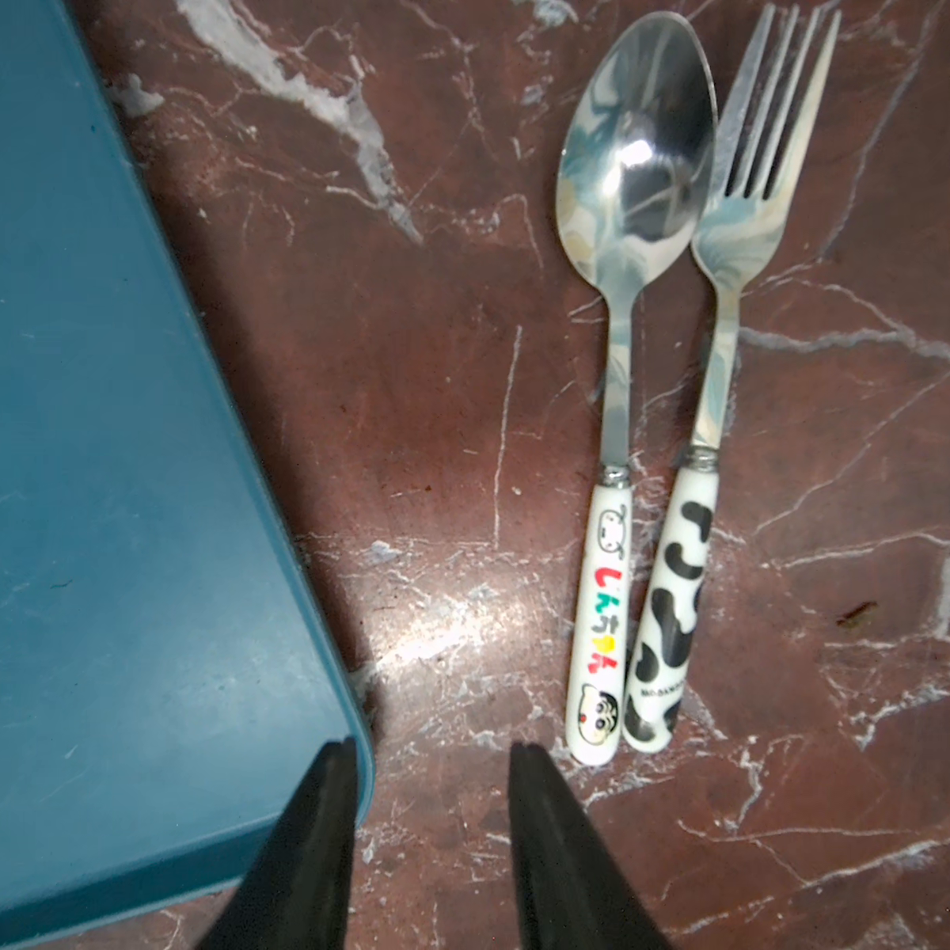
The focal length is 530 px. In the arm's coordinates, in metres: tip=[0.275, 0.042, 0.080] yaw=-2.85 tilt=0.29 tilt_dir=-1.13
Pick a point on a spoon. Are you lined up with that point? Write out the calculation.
Spoon: at (634, 163)
Where the gripper would land: (443, 602)
Error right in the image ≈ 0.044 m
Error up in the image ≈ 0.110 m
Image right, in the arm's axes = (cos(yaw), sin(yaw)) = (cos(-2.85), sin(-2.85)) = (-0.958, -0.287)
Image up, in the arm's axes = (-sin(yaw), cos(yaw)) = (0.287, -0.958)
Move = error right * image right + error up * image up = 0.044 * (-0.958, -0.287) + 0.110 * (0.287, -0.958) = (-0.011, -0.118) m
Goal = tip + move = (0.275, 0.042) + (-0.011, -0.118) = (0.264, -0.076) m
Length of the move = sqrt((-0.011)^2 + (-0.118)^2) = 0.119 m
Lined up (within 0.02 m)? 0.119 >= 0.02, so no
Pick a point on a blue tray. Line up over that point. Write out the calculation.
Blue tray: at (17, 697)
Where the gripper would land: (443, 602)
Error right in the image ≈ -0.136 m
Error up in the image ≈ -0.032 m
Image right, in the arm's axes = (cos(yaw), sin(yaw)) = (cos(-2.85), sin(-2.85)) = (-0.958, -0.287)
Image up, in the arm's axes = (-sin(yaw), cos(yaw)) = (0.287, -0.958)
Move = error right * image right + error up * image up = -0.136 * (-0.958, -0.287) + (-0.032) * (0.287, -0.958) = (0.121, 0.070) m
Goal = tip + move = (0.275, 0.042) + (0.121, 0.070) = (0.396, 0.112) m
Length of the move = sqrt(0.121^2 + 0.070^2) = 0.140 m
Lined up before the move (within 0.02 m)? 0.140 >= 0.02, so no
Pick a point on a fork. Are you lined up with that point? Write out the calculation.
Fork: at (755, 176)
Where the gripper would land: (443, 602)
Error right in the image ≈ 0.077 m
Error up in the image ≈ 0.111 m
Image right, in the arm's axes = (cos(yaw), sin(yaw)) = (cos(-2.85), sin(-2.85)) = (-0.958, -0.287)
Image up, in the arm's axes = (-sin(yaw), cos(yaw)) = (0.287, -0.958)
Move = error right * image right + error up * image up = 0.077 * (-0.958, -0.287) + 0.111 * (0.287, -0.958) = (-0.042, -0.128) m
Goal = tip + move = (0.275, 0.042) + (-0.042, -0.128) = (0.233, -0.086) m
Length of the move = sqrt((-0.042)^2 + (-0.128)^2) = 0.135 m
Lined up (within 0.02 m)? 0.135 >= 0.02, so no
